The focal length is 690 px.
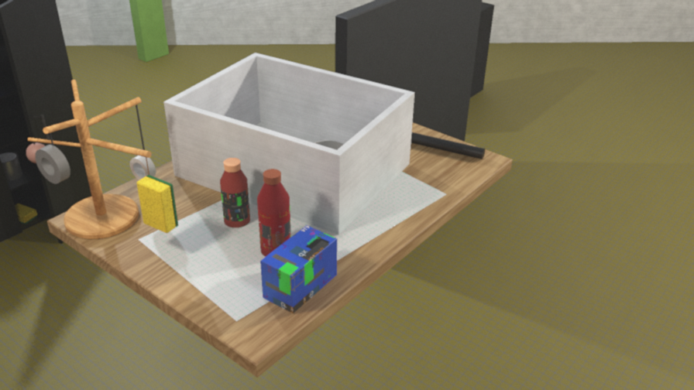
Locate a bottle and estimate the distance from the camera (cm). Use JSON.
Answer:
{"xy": [273, 213], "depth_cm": 116.7}

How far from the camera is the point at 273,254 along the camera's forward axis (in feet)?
3.627

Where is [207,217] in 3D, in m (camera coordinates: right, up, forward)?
(-0.267, -0.044, 1.323)

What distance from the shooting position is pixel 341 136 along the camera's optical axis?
1542mm

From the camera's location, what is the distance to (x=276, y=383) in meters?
2.052

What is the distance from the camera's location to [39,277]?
2.436 metres

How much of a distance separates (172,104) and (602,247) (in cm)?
187.3

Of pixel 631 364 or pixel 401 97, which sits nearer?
pixel 401 97

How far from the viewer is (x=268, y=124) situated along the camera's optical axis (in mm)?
1639

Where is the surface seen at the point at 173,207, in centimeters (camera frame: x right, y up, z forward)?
(-29.3, -2.2, 116.5)

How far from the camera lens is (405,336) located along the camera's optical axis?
2.222m

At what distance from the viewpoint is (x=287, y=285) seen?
1078 millimetres

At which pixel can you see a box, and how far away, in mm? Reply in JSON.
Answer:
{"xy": [299, 268], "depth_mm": 1076}

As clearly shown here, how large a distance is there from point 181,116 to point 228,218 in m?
0.229

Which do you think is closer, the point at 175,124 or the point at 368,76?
the point at 175,124

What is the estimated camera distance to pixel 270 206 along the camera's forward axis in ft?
3.806

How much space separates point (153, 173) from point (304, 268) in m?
0.411

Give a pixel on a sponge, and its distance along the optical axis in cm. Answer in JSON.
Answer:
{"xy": [157, 203], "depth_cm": 114.3}

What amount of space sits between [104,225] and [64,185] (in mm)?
1436

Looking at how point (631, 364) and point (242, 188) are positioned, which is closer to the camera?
point (242, 188)
